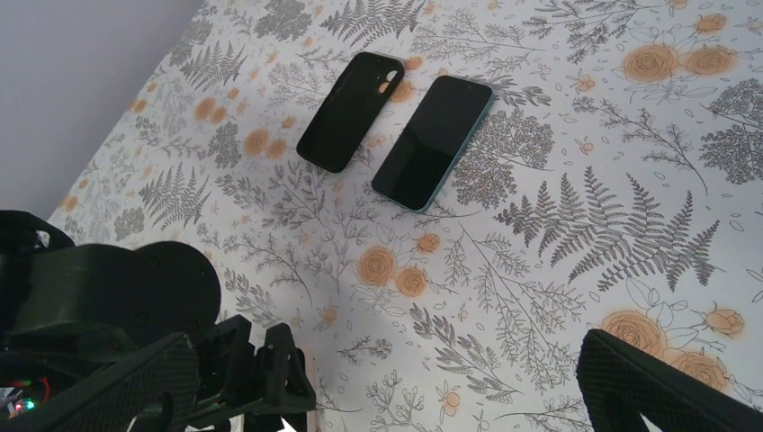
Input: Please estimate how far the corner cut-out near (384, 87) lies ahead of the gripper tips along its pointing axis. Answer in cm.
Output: Around 40.2 centimetres to go.
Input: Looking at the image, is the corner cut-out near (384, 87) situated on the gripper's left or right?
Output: Pretty sure it's left.
